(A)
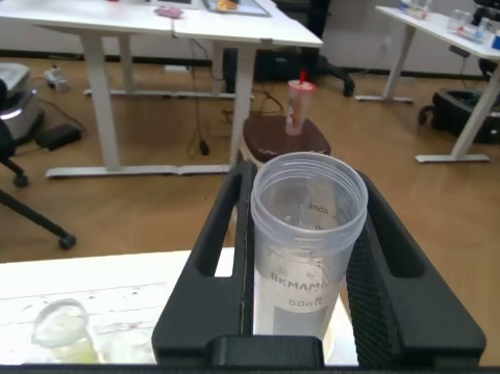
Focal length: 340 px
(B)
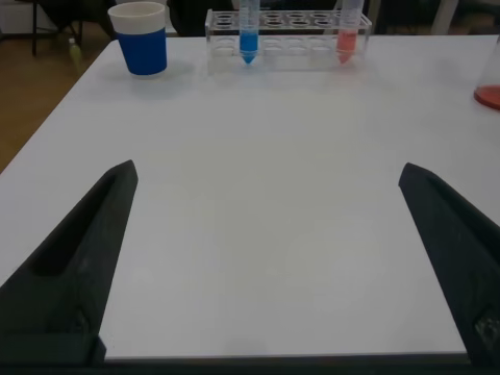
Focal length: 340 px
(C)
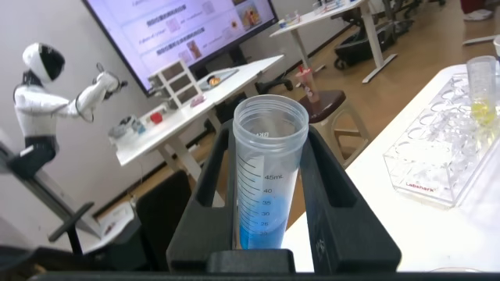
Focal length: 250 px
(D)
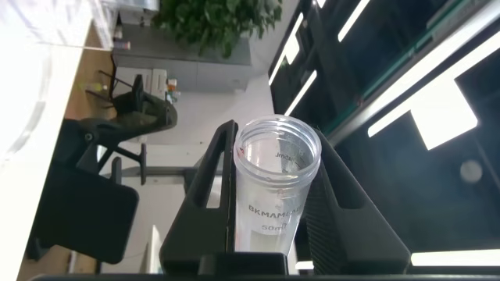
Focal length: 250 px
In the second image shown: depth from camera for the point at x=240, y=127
Roughly 1.3 feet from the viewpoint.
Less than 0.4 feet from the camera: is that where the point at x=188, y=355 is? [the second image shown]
No.
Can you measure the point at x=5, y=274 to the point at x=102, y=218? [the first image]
Somewhere around 3.7 feet.
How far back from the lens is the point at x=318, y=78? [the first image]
It's 9.9 feet away.
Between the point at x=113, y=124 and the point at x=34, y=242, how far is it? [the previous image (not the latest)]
Roughly 5.1 feet in a straight line.
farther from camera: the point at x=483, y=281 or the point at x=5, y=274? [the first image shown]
The more distant is the point at x=483, y=281.
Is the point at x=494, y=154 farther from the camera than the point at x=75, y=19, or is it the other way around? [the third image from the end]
I'd go with the point at x=75, y=19.
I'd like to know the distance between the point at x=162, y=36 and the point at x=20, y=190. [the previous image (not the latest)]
Close to 6.0 feet.
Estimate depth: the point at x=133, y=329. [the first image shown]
That's 1.1 feet.
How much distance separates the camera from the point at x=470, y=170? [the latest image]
The point at x=470, y=170 sits about 8.5 feet away.
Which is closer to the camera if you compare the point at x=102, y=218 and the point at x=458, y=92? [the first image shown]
The point at x=102, y=218 is nearer.
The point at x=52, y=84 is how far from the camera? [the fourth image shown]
Approximately 1.0 feet.
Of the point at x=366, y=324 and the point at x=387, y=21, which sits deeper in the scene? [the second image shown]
The point at x=387, y=21 is more distant.
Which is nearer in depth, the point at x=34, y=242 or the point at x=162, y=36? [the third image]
The nearer one is the point at x=34, y=242.
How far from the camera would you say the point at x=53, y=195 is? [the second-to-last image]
Depth: 4.9 feet.
